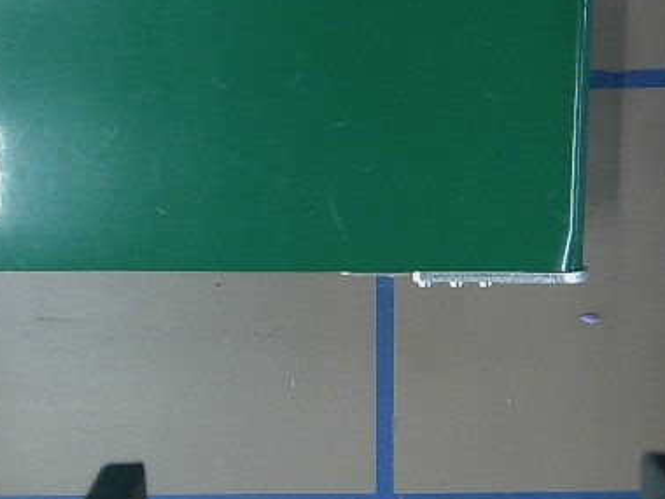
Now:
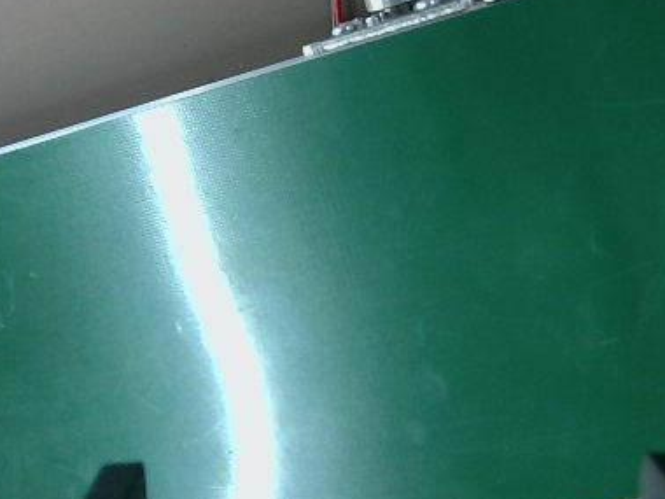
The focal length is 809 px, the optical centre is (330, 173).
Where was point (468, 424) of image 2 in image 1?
[333, 208]
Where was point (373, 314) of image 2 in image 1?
[292, 120]
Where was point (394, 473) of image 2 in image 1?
[275, 234]
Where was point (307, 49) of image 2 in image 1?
out of view
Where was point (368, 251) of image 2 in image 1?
[301, 76]
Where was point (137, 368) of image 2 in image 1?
[112, 124]
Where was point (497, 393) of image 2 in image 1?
[357, 189]
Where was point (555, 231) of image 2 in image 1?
[419, 91]
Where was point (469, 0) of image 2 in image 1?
out of view
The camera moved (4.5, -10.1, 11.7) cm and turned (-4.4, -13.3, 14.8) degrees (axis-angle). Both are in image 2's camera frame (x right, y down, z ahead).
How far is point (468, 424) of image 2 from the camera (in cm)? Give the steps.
In image 1: (333, 208)
Lens distortion: small
Without the rotation = (333, 208) rotated by (4.4, 13.3, -14.8) degrees = (523, 120)
Disparity in y = 120 - 424 = -304 px
Pixels from centre = 120 - 173 = -53 px
Depth = (focal length × move down - pixels from centre × move ahead) / disparity = (809 × (-10.1) - (-53) × 11.7) / (-304) = (-8170.9 - (-620.1)) / (-304) = -7550.8 / (-304) = 24.8 cm
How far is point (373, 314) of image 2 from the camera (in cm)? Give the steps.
In image 1: (292, 120)
Lens distortion: small
Without the rotation = (292, 120) rotated by (4.4, 13.3, -14.8) degrees = (459, 44)
Disparity in y = 44 - 314 = -270 px
Pixels from centre = 44 - 173 = -129 px
Depth = (focal length × move down - pixels from centre × move ahead) / disparity = (809 × (-10.1) - (-129) × 11.7) / (-270) = (-8170.9 - (-1509.3)) / (-270) = -6661.6 / (-270) = 24.7 cm
